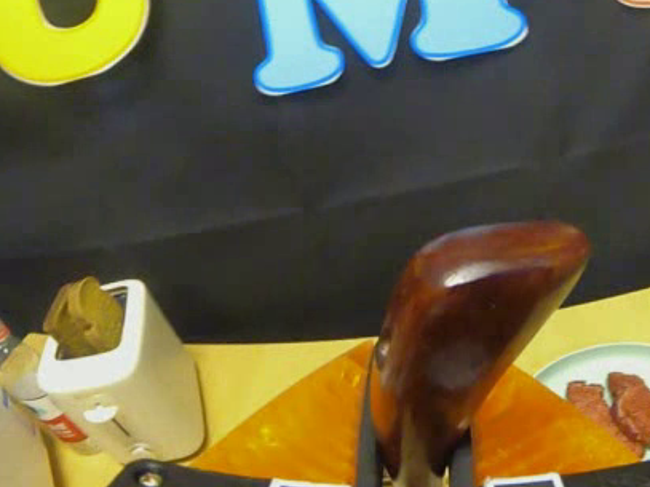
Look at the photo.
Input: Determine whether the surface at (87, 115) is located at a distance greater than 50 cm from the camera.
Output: yes
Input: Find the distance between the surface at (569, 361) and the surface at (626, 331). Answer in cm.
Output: approx. 10.1 cm
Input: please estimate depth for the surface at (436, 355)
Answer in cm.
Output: approx. 7.9 cm
